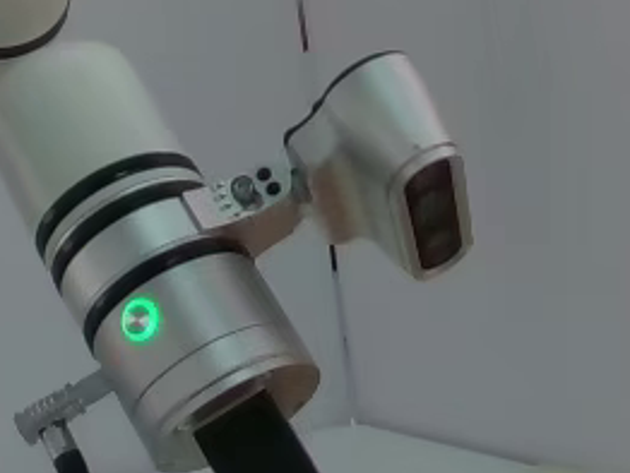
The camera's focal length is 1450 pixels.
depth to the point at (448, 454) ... 0.982 meters
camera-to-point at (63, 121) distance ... 0.463 meters
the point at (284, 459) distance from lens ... 0.440 meters
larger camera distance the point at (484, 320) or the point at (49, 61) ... The point at (484, 320)
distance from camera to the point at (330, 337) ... 1.101 meters
